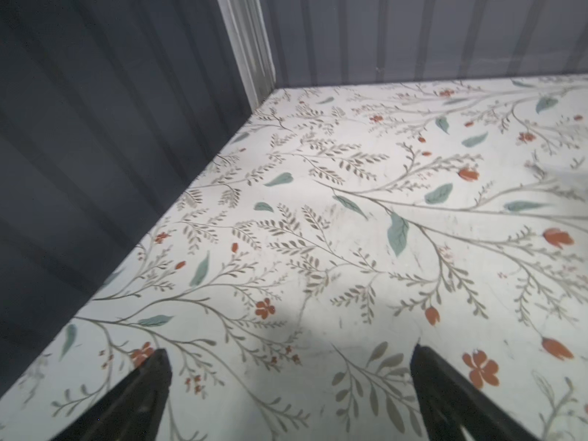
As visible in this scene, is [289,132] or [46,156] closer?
[46,156]

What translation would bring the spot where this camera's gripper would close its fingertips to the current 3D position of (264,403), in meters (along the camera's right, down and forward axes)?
(-0.015, 0.045, 0.045)

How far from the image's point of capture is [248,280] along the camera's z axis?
0.193m

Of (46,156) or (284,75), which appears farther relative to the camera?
(284,75)

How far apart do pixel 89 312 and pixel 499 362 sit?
0.943ft

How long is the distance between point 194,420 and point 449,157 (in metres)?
0.278

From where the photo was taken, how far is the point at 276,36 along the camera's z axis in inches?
16.51

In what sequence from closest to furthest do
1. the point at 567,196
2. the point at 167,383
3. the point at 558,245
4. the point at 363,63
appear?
1. the point at 167,383
2. the point at 558,245
3. the point at 567,196
4. the point at 363,63

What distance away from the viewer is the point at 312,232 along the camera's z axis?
21.2 cm

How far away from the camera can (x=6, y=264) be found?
0.205 metres

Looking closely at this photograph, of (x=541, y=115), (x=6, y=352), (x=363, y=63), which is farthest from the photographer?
(x=363, y=63)

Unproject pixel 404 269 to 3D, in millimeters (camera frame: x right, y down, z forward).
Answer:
(77, 32, 174)

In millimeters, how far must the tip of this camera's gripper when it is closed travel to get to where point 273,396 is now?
64

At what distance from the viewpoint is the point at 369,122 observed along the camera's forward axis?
0.301 m

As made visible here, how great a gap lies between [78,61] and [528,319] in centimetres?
39.5

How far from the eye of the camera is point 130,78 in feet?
0.895

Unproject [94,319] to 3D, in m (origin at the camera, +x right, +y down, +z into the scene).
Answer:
(-0.162, 0.075, 0.199)

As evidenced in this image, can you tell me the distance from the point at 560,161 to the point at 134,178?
16.50 inches

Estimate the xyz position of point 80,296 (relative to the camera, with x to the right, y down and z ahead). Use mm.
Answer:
(-225, 74, 258)

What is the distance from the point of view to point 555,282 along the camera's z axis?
149 mm

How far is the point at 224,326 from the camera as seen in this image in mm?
173

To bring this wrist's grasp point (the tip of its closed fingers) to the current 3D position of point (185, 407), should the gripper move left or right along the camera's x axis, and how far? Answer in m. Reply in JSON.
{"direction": "left", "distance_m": 0.062}

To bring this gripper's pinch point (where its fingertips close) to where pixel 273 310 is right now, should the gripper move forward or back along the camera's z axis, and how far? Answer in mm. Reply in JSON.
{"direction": "forward", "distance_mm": 79}

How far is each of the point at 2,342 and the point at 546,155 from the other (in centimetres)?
49.1

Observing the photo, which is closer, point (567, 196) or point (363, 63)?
point (567, 196)

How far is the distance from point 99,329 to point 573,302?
316 millimetres

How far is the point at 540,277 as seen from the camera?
153 millimetres
